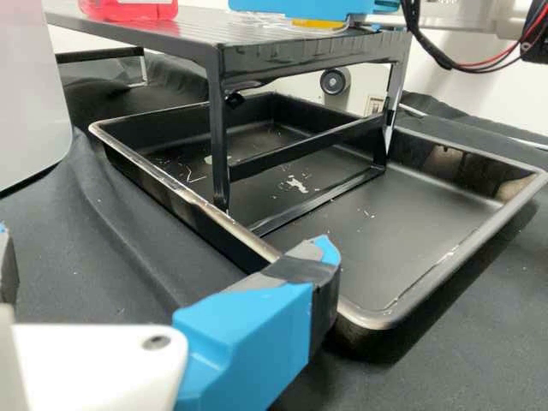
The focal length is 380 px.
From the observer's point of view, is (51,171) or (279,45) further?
(51,171)

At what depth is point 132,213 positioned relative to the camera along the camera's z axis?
0.34m

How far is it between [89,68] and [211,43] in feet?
2.10

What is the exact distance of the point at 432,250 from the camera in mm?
321

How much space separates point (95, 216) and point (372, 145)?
1.056ft

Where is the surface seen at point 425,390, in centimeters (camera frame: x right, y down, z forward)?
(8.3, 10.0, 21.0)

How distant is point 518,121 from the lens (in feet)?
2.02

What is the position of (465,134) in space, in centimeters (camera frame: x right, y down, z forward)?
(27.3, -10.2, 54.8)

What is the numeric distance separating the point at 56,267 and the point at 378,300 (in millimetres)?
234

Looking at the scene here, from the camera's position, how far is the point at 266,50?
0.25 meters

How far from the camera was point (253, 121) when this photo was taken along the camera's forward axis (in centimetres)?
57.3

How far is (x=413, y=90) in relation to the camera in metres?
0.71

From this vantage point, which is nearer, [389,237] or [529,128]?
[389,237]

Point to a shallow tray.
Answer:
(479, 257)

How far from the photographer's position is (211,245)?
312 millimetres

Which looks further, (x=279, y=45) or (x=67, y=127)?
(x=67, y=127)

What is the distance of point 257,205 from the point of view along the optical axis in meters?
0.37

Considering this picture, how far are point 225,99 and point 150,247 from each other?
5.19 inches
